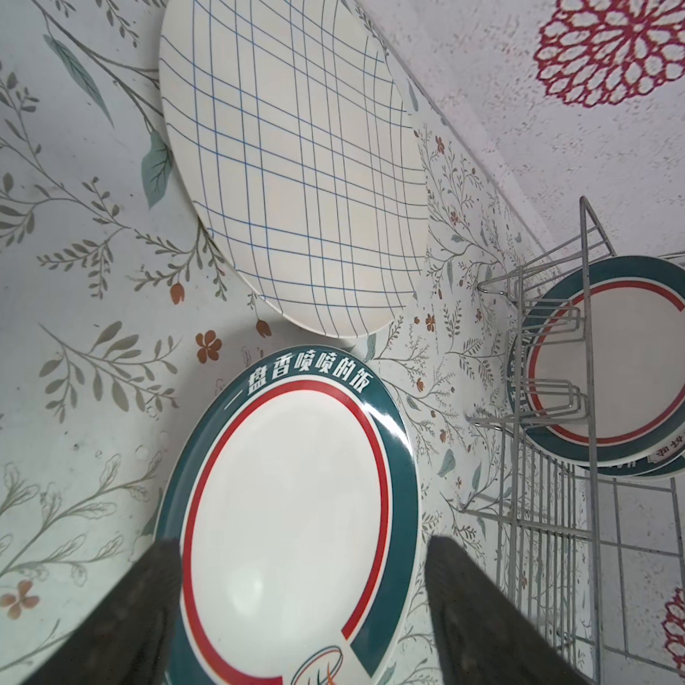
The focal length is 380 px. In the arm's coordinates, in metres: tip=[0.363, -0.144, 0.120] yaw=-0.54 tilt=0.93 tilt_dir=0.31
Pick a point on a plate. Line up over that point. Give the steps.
Plate: at (292, 505)
Where the gripper would land: (168, 497)
Offset right in the picture ≈ 0.084 m
Offset up in the picture ≈ -0.018 m
Picture right, in the arm's axes = (cos(yaw), sin(yaw)) = (cos(-0.54), sin(-0.54)) = (0.858, -0.514)
Picture up, in the arm's axes = (-sin(yaw), cos(yaw)) = (0.514, 0.858)
Move = offset right × picture right + offset up × picture up = 0.084 × (0.858, -0.514) + (-0.018) × (0.514, 0.858) = (0.063, -0.059) m
New position = tip + move = (0.363, -0.144) + (0.063, -0.059) = (0.426, -0.203) m
Distance to move = √(0.063² + (-0.059)²) = 0.086 m
Lined up to begin with (within 0.02 m)? 0.086 ≥ 0.02, so no
